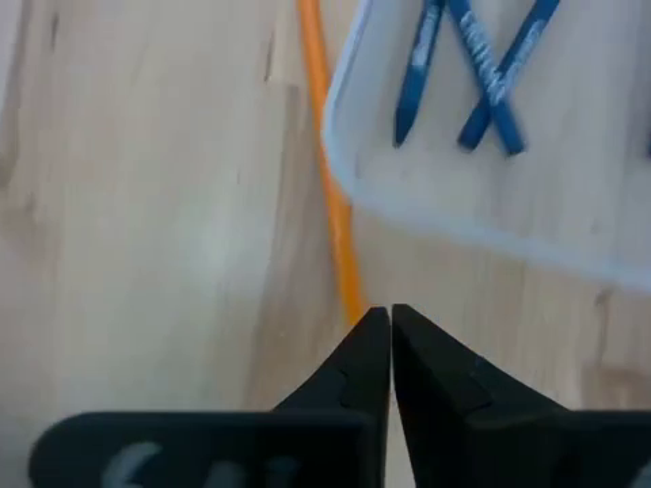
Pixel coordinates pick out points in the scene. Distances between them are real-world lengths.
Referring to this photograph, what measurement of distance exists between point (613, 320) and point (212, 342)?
0.144 meters

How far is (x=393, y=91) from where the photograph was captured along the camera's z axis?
158 mm

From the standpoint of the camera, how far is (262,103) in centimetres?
16.0

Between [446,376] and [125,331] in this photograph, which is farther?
[125,331]

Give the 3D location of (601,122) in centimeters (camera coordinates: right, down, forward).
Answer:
(10.2, -4.5, 15.6)

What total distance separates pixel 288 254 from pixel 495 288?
0.075 meters

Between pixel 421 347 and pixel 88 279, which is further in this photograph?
pixel 88 279

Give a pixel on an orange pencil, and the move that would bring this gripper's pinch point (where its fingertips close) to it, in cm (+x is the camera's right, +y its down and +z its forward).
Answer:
(351, 298), offset (-0.6, -0.1, 4.6)

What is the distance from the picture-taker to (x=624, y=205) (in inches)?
6.07

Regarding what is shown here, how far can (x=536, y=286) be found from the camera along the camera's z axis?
0.154 meters

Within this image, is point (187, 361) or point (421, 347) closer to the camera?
point (421, 347)

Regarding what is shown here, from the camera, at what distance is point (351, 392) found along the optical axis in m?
0.063

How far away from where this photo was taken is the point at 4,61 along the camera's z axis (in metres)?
0.163

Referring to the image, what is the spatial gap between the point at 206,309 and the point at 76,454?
12.2cm

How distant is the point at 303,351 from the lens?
0.155 m

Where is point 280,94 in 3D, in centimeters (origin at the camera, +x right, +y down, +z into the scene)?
(-1.6, -5.4, 16.0)

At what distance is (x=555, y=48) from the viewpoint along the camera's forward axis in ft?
0.519
